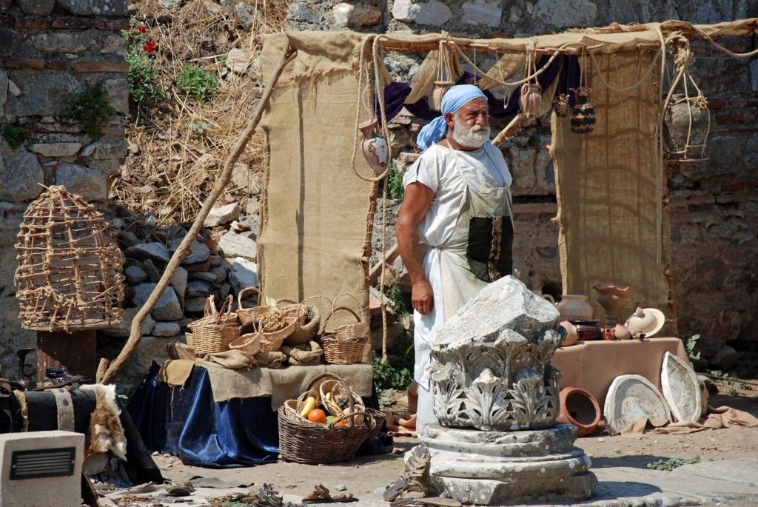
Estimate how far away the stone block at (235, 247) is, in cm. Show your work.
Endpoints: (218, 245), (256, 245)
True span ≈ 32.9 cm
Span in the image = 256 - 218 = 38 px
Focal length ≈ 1800 px
Distance from the camera = focal length × true span / span in the image = 1800 × 32.9 / 38 = 1558.4 cm
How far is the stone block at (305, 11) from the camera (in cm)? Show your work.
Endpoints: (288, 9), (322, 14)
True span ≈ 28.4 cm
Span in the image = √((322 - 288)² + (14 - 9)²) = 34 px
Distance from the camera = focal length × true span / span in the image = 1800 × 28.4 / 34 = 1503.5 cm
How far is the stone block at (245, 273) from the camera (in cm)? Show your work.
Endpoints: (238, 256), (238, 293)
True span ≈ 29.3 cm
Span in the image = 293 - 256 = 37 px
Distance from the camera = focal length × true span / span in the image = 1800 × 29.3 / 37 = 1425.4 cm
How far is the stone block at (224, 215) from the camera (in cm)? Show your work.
Endpoints: (205, 219), (240, 212)
True span ≈ 31.6 cm
Span in the image = √((240 - 205)² + (219 - 212)²) = 36 px
Distance from the camera = focal length × true span / span in the image = 1800 × 31.6 / 36 = 1580.0 cm
